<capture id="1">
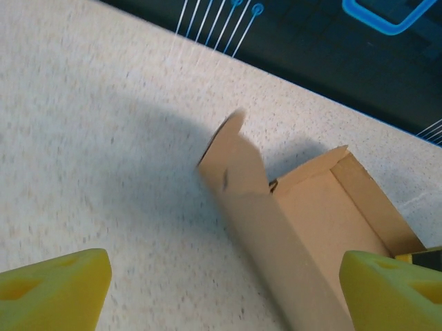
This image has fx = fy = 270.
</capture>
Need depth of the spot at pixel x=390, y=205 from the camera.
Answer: Around 377 millimeters.
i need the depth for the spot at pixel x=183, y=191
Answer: About 313 millimeters.
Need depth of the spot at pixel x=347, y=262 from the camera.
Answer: That's 88 millimeters.
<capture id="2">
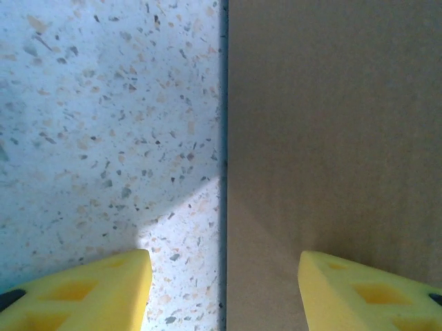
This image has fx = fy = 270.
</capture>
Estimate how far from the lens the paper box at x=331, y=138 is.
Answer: Close to 87 millimeters.
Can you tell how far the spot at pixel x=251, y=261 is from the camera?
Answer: Roughly 115 millimeters.
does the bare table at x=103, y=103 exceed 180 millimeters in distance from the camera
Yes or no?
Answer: no
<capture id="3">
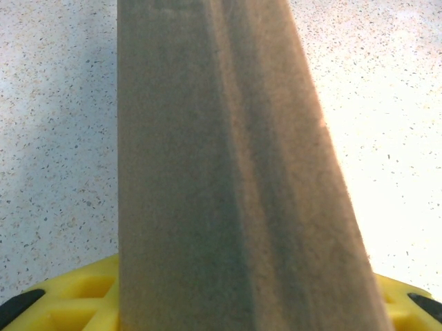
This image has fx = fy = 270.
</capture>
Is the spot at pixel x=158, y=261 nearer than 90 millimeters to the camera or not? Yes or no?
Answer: yes
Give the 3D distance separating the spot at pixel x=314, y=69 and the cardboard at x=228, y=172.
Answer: About 309 millimeters.
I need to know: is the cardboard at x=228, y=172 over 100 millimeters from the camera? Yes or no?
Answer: no
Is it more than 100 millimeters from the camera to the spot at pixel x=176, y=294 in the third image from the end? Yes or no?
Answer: yes
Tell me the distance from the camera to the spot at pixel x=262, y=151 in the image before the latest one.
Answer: 104 millimeters.
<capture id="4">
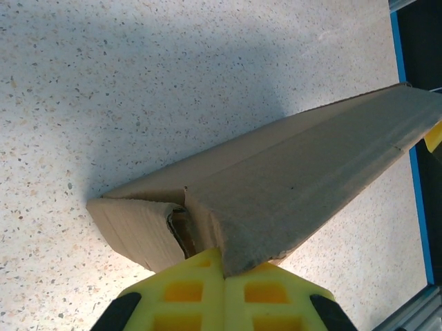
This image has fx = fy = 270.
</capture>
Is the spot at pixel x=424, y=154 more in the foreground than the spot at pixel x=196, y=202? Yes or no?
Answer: no
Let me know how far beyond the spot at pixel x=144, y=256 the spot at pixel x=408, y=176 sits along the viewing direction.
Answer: Looks like 447 millimeters.
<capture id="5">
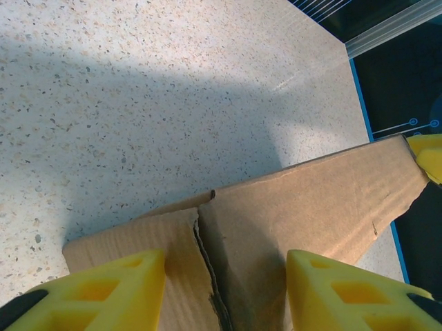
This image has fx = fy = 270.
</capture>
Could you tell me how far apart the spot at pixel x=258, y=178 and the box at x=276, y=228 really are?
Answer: The distance is about 21 millimeters.
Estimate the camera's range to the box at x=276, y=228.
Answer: Its depth is about 108 millimeters.
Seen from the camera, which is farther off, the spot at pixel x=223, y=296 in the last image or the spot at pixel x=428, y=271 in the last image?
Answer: The more distant is the spot at pixel x=428, y=271 in the last image.
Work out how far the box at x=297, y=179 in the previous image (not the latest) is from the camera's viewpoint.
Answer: 120 millimeters.
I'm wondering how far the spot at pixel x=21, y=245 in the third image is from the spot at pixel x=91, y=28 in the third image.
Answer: Looks like 260 millimeters.
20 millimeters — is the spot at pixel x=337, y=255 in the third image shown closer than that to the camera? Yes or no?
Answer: no
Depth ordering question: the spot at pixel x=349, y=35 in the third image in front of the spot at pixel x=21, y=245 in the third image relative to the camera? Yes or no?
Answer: no
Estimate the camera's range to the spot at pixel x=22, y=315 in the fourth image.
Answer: Approximately 203 millimeters.
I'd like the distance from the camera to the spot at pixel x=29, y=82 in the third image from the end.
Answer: Its depth is about 296 millimeters.
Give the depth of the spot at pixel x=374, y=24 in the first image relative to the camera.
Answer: Somewhere near 444 millimeters.
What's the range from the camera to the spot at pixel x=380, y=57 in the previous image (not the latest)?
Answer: Roughly 598 millimeters from the viewpoint.
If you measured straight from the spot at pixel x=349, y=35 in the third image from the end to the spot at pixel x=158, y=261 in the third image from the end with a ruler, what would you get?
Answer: roughly 384 millimeters
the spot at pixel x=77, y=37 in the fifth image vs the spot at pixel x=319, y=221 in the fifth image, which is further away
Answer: The spot at pixel x=77, y=37 in the fifth image is farther.
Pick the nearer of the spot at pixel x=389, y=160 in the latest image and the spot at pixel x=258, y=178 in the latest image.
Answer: The spot at pixel x=258, y=178 in the latest image, by the look of it.
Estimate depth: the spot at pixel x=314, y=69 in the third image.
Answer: Looks like 317 millimeters.
